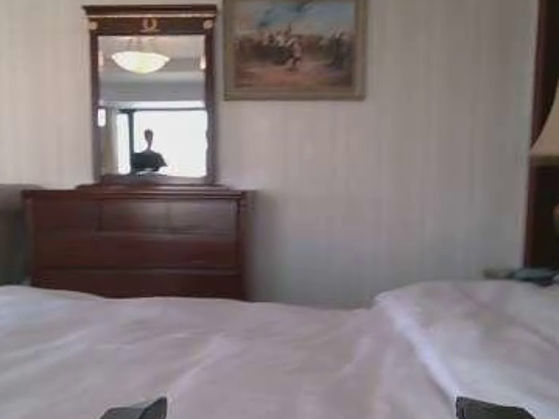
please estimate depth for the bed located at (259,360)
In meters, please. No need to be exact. 1.01
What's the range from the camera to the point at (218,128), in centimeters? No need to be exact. 357
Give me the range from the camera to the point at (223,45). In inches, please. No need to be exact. 139
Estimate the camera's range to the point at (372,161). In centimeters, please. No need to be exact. 354
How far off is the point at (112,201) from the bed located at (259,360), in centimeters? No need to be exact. 229
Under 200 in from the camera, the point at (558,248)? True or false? true
